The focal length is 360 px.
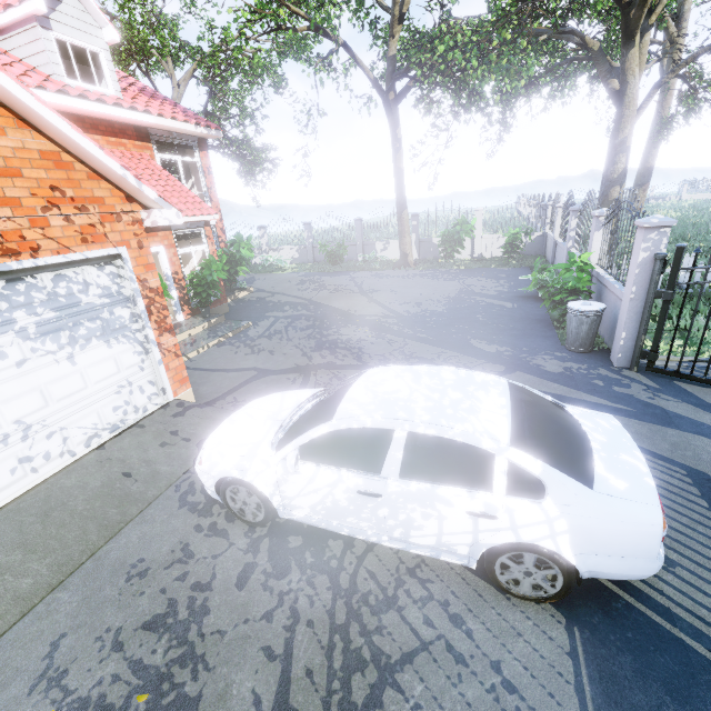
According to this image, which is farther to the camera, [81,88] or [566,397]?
[81,88]

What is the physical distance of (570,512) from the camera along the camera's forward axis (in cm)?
258

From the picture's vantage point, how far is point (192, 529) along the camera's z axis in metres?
3.95

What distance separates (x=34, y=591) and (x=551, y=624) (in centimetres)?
462

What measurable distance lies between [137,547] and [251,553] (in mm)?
1292

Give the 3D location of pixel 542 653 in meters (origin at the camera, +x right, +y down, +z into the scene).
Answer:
(1.38, 2.20, 2.62)

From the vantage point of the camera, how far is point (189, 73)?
19.4 meters

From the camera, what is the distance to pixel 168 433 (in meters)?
5.39

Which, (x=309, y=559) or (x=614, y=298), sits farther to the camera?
(x=614, y=298)

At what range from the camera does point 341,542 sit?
3635 millimetres

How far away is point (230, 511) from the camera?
3.92 metres

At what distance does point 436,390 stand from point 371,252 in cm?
1696

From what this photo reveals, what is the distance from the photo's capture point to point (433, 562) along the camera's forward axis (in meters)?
3.35

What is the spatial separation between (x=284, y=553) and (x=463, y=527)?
72.1 inches

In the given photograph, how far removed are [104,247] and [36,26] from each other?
9.11 metres

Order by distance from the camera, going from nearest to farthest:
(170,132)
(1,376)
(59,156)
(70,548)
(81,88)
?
(70,548), (1,376), (59,156), (81,88), (170,132)

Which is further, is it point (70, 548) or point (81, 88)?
point (81, 88)

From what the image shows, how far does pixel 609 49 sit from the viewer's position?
642 inches

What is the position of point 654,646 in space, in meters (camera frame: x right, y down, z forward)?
(2.20, 2.13, 2.61)

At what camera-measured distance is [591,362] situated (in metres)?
6.86

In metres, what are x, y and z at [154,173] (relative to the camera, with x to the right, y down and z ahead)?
(-6.31, -5.71, 11.18)

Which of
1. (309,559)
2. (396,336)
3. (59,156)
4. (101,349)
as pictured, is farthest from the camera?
(396,336)

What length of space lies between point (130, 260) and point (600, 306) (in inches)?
328
